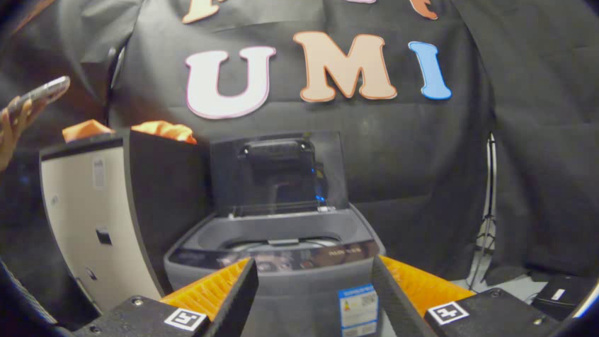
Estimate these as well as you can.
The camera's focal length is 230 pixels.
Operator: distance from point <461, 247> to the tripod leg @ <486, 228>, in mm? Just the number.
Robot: 286
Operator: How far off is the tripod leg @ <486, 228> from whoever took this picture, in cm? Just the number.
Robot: 93
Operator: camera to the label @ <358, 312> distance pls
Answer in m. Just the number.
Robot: 0.33
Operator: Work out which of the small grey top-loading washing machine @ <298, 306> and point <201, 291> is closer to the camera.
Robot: point <201, 291>
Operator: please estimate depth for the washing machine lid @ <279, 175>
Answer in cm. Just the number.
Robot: 67
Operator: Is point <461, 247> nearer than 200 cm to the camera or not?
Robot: Yes.
